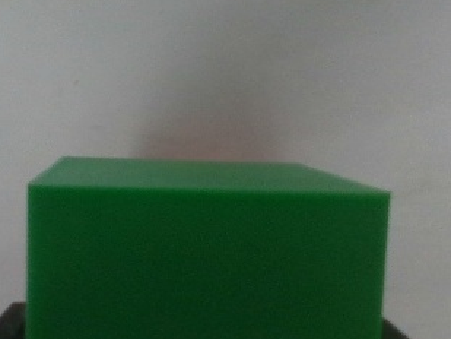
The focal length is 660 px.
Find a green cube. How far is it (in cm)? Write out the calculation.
Pixel: (205, 300)
Edges: (29, 299), (382, 306)
Size in pixels = √((382 - 29)² + (306 - 299)²) = 353 px
True size ≈ 5.5 cm
Depth = focal length × true size / size in pixels = 660 × 5.5 / 353 = 10.3 cm
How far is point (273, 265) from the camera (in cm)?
10.2
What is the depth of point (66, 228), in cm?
10.2
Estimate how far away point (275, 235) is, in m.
0.102
